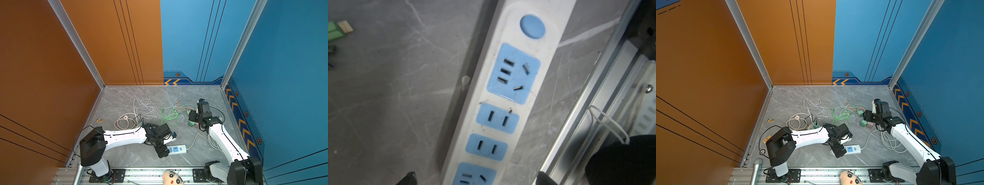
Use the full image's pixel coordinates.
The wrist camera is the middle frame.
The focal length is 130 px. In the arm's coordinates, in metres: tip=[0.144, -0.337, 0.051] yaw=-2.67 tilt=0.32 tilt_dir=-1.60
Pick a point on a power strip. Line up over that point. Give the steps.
Power strip: pixel (498, 102)
Where the gripper would land: (473, 168)
Gap right in the image ≈ 0.020 m
Gap up in the image ≈ 0.053 m
Image right, in the arm's axes = (cos(yaw), sin(yaw)) = (cos(-2.67), sin(-2.67)) = (-0.891, -0.454)
Image up, in the arm's axes = (-sin(yaw), cos(yaw)) = (0.454, -0.891)
Move = gap right · image right + gap up · image up = 0.020 · (-0.891, -0.454) + 0.053 · (0.454, -0.891) = (0.006, -0.056) m
Goal = tip + move = (0.144, -0.337) + (0.006, -0.056) = (0.150, -0.393) m
Length of the move = √(0.006² + (-0.056)²) = 0.056 m
Lined up before the move (within 0.02 m)? 0.056 ≥ 0.02, so no
